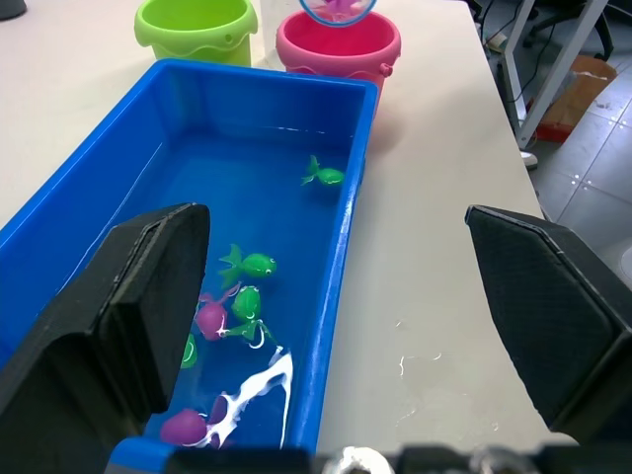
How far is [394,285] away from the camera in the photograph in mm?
277

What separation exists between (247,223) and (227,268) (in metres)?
0.045

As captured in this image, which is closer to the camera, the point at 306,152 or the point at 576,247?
the point at 576,247

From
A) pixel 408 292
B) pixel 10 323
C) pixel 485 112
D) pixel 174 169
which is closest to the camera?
pixel 10 323

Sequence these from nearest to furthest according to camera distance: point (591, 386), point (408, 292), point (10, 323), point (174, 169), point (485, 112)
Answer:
point (591, 386) → point (10, 323) → point (408, 292) → point (174, 169) → point (485, 112)

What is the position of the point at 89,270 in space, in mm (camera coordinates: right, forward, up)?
(-37, 61, -6)

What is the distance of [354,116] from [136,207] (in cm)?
19.3

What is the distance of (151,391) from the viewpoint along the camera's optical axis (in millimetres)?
67

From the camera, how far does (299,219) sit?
0.994 feet

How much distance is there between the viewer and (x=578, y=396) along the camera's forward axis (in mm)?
63

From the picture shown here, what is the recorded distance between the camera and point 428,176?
1.164 feet

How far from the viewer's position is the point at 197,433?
19.7 centimetres

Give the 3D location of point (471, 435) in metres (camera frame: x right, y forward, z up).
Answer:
(0.087, 0.217, -0.115)

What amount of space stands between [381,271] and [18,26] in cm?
64.1

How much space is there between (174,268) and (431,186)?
308mm

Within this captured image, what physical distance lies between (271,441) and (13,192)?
30.7 cm

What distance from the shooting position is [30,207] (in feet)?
0.715

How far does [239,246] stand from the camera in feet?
0.928

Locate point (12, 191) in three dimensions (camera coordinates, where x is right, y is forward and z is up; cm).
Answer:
(-26.5, 32.9, 3.7)

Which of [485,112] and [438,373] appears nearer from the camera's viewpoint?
[438,373]

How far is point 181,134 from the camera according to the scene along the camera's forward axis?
360 mm

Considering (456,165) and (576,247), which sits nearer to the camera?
(576,247)

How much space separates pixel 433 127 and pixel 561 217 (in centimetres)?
110.4
